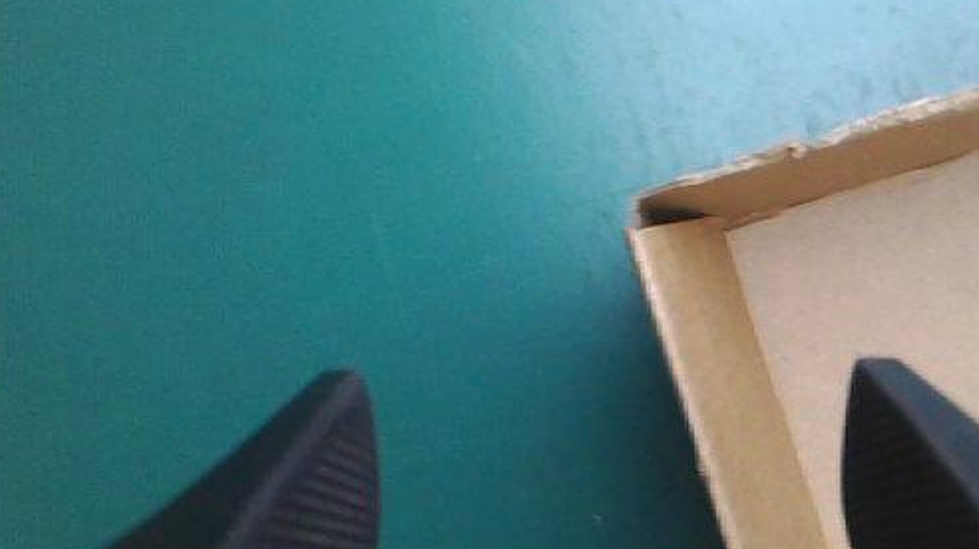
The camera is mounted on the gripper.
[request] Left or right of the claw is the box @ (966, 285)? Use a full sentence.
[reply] To bring the tool in line with the box @ (966, 285), nudge it right.
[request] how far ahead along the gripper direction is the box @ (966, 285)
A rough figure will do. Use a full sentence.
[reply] The along-axis distance from the fingertips to the box @ (966, 285) works out to 15 cm.
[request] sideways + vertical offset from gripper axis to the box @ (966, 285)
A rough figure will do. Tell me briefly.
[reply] You'd move 10 cm to the right and 6 cm down.
